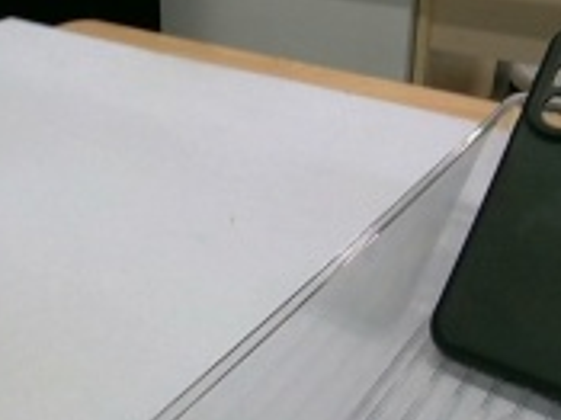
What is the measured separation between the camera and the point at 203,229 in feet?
1.172

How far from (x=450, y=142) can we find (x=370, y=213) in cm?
10.8

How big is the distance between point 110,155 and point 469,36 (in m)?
1.279

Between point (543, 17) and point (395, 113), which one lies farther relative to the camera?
point (543, 17)

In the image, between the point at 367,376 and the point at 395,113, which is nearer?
the point at 367,376

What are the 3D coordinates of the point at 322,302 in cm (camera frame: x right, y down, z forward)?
(1.1, 2.6, 19.9)

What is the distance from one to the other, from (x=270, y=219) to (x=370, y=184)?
68 mm

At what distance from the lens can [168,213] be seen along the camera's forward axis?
1.212 feet

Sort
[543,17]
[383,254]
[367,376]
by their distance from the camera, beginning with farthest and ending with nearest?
[543,17] > [367,376] > [383,254]

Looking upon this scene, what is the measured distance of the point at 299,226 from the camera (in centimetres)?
36.1

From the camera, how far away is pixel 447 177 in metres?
0.262

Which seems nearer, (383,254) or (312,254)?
(383,254)

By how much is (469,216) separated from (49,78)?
0.383m

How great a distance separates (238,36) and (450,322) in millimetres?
1666

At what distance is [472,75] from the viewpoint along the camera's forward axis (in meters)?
1.892

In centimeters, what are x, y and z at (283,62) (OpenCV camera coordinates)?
(0.3, -14.0, 65.3)

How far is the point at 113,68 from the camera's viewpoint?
1.879 feet

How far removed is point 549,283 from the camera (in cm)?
26.5

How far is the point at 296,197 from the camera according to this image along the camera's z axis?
38.7 cm

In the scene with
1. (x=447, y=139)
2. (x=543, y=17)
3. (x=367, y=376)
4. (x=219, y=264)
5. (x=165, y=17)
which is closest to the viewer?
(x=367, y=376)

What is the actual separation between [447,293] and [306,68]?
395 millimetres

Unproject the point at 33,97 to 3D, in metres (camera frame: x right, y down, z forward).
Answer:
(-0.189, -0.086, 0.518)

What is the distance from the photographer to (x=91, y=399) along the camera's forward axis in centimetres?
25.4
